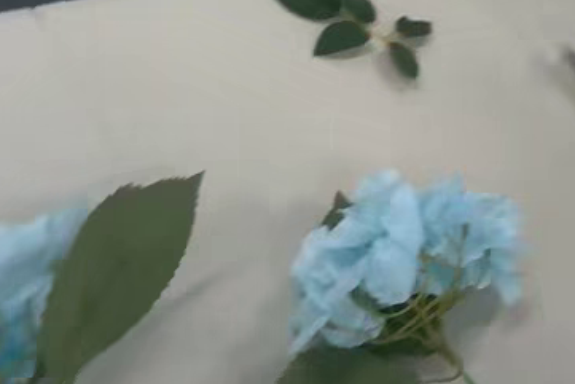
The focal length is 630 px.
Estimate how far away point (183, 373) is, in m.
0.323
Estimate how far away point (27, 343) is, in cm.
26.2
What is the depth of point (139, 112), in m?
0.411
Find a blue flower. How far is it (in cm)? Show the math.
Location: (7, 284)
Edges: (25, 223), (25, 381)
Apparent size = 381 - 223 = 158 px
Real size: about 6.6 cm
Depth = focal length * real size / apparent size = 630 * 6.6 / 158 = 26.3 cm
